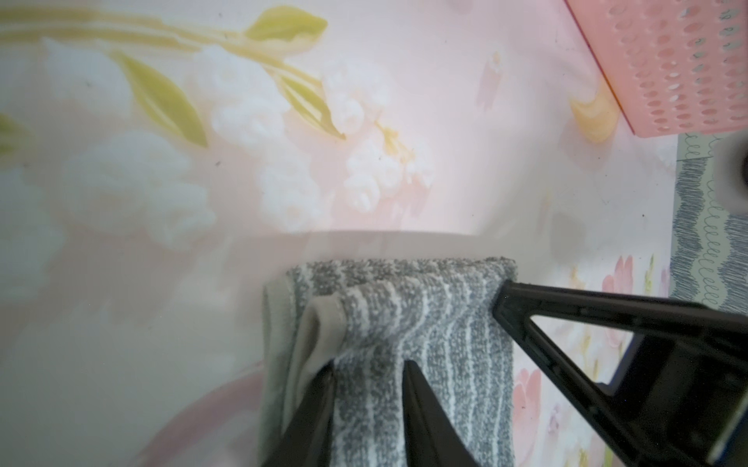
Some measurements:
lateral correction for the pink basket at 668,47:
right
Up/down (gripper camera) from the gripper's centerline to the cloth at 375,313:
up
